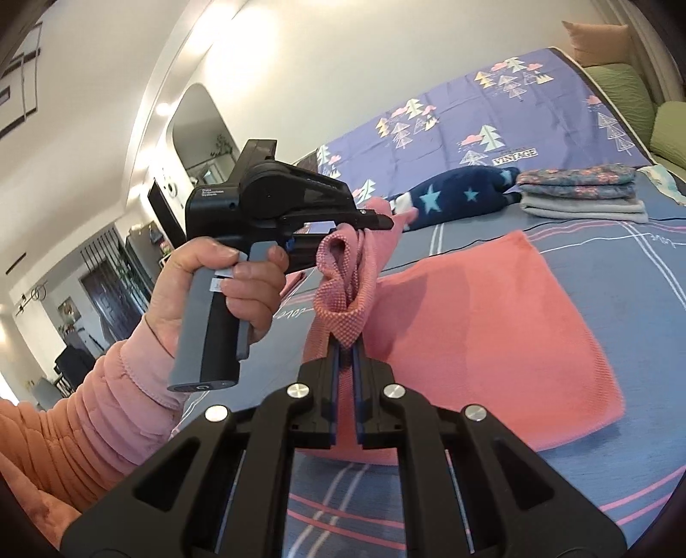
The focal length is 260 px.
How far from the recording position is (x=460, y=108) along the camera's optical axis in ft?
2.942

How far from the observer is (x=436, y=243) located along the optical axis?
0.416m

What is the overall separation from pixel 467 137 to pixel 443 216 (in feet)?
2.003

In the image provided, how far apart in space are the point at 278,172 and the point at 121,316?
5546 millimetres

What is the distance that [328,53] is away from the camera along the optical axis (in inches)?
46.61

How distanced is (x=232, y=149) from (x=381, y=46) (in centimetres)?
334.4

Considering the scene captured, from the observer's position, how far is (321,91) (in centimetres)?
135.0

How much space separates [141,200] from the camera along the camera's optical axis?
3.616 meters

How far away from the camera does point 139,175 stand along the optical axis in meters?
2.932

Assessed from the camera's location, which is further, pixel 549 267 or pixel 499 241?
pixel 499 241

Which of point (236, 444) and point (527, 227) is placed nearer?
point (236, 444)

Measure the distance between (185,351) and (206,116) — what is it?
3628 millimetres

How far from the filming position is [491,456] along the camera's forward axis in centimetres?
4.5

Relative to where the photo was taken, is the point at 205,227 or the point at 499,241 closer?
the point at 205,227

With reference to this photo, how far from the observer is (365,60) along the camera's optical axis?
112.2cm

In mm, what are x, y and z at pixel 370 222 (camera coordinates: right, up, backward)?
(23, 43, -225)

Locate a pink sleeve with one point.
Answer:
[107,412]

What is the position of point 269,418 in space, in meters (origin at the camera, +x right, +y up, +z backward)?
(-0.021, -0.042, -0.064)
